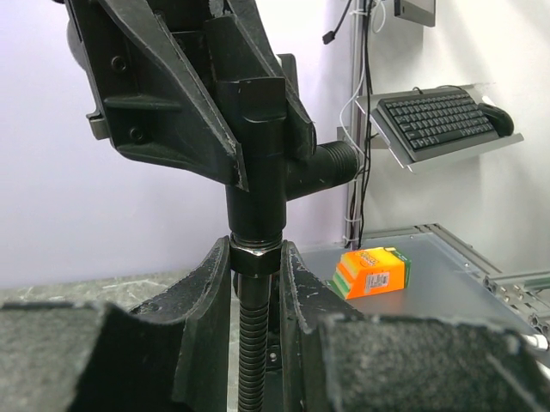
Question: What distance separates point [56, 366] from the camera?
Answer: Relative to the camera, point [56, 366] sits at a depth of 1.2 inches.

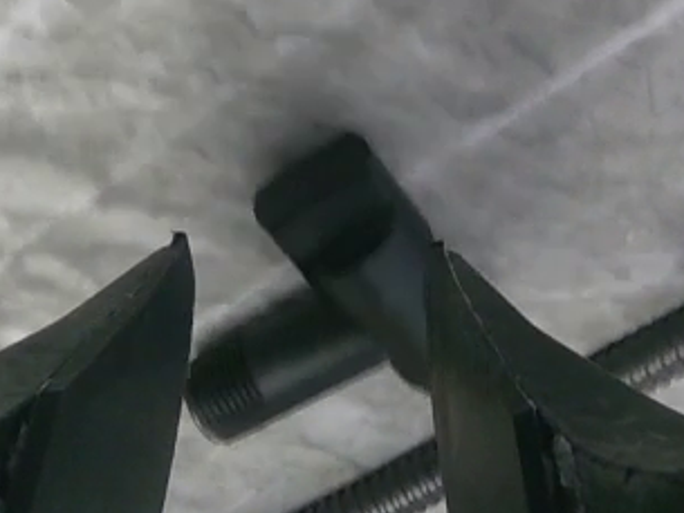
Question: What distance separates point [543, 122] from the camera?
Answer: Relative to the camera, point [543, 122] sits at a depth of 7.1 inches.

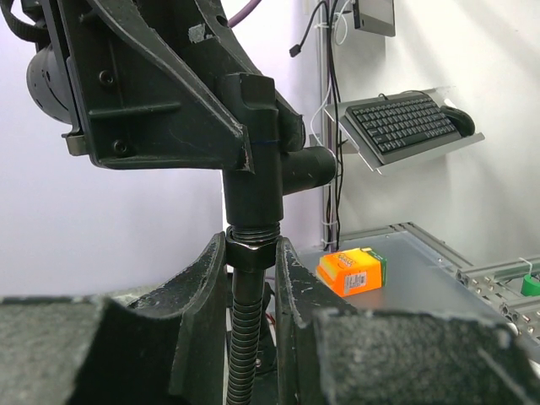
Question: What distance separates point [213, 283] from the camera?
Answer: Relative to the camera, point [213, 283] sits at a depth of 3.5 inches.

